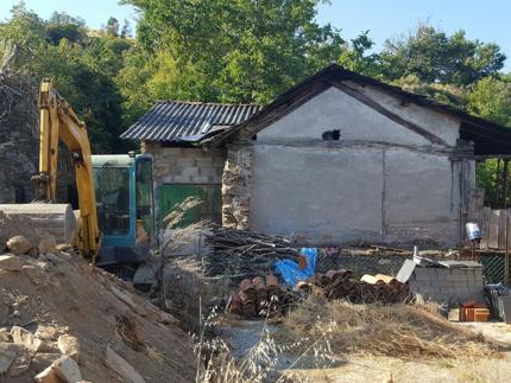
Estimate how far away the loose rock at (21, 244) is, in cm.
548.4
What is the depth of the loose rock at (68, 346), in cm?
415.6
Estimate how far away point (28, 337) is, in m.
4.088
